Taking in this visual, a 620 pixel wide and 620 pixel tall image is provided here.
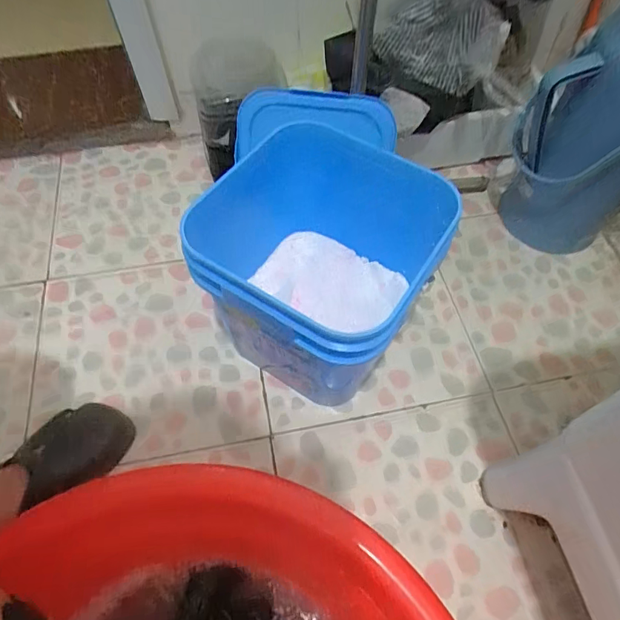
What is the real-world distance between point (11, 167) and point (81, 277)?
338 mm

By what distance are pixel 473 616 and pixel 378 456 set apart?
0.187 metres

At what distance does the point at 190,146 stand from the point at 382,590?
0.851 metres

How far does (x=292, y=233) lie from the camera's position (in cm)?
67.4

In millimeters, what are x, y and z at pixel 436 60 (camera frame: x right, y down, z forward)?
(192, -378, 667)

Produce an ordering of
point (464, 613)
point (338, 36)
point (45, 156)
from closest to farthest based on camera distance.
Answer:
point (464, 613) < point (338, 36) < point (45, 156)

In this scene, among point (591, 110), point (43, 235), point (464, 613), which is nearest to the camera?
point (464, 613)

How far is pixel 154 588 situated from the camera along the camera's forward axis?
43.5cm

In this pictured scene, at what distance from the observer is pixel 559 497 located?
425 millimetres

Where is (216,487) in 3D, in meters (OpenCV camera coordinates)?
(-0.079, 0.150, 0.371)

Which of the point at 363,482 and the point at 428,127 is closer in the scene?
the point at 363,482

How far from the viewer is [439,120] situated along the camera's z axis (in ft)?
2.351

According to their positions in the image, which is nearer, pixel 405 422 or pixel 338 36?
pixel 405 422

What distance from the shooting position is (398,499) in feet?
1.711

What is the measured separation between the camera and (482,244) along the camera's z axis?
748 millimetres

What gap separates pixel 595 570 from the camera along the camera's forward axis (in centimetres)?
39.1

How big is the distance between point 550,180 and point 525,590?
0.530m

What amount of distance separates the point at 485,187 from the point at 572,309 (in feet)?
0.882

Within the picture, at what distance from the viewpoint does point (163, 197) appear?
839 mm

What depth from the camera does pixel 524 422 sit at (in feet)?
1.909

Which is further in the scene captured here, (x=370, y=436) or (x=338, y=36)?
(x=338, y=36)

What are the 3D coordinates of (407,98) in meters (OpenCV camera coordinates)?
(0.143, -0.310, 0.644)

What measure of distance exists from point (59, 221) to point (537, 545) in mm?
867
